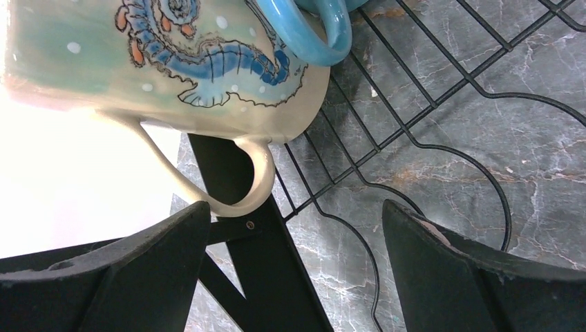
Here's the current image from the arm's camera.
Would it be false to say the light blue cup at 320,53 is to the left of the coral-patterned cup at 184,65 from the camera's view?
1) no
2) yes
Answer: 2) yes
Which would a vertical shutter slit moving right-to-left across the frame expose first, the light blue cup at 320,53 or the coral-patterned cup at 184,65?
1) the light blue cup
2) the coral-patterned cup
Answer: 1) the light blue cup
